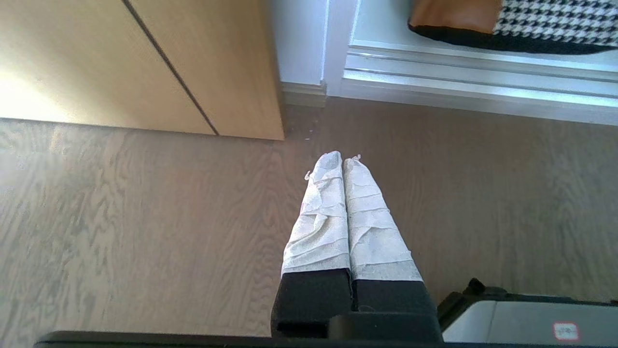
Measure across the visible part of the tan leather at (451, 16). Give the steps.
Real size ≈ 18.4 cm
Edges: (411, 16), (498, 16)
Size in the image = 498 - 411 = 87 px
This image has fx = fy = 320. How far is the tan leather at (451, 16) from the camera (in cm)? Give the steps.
Depth = focal length · real size / size in the image = 320 · 18.4 / 87 = 67.7 cm
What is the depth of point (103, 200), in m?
0.714
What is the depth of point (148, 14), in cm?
37.8
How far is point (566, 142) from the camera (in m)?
0.780
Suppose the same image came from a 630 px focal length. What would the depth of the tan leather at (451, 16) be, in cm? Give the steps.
Depth = focal length · real size / size in the image = 630 · 18.4 / 87 = 133.2 cm
